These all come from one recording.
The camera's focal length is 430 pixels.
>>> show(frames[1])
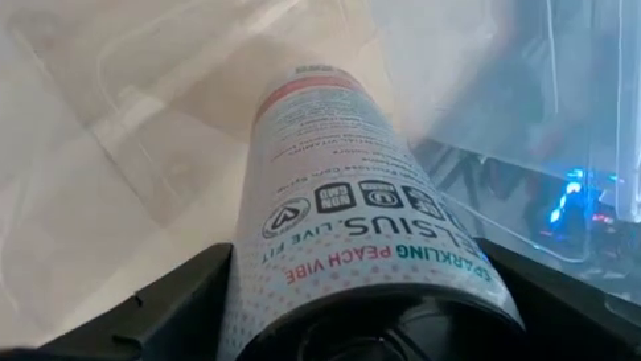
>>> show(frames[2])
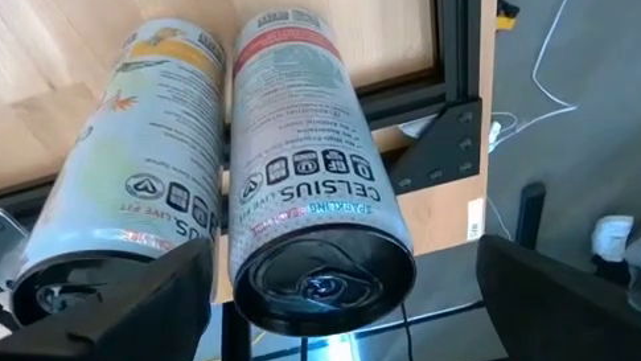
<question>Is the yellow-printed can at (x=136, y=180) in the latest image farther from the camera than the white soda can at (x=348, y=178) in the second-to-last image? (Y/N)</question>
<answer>Y</answer>
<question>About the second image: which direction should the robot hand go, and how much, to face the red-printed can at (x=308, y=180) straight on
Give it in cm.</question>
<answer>0.9 centimeters to the left, then 1.6 centimeters up</answer>
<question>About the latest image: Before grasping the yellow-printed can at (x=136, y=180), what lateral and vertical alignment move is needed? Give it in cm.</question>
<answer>6.1 centimeters to the left, then 1.2 centimeters up</answer>
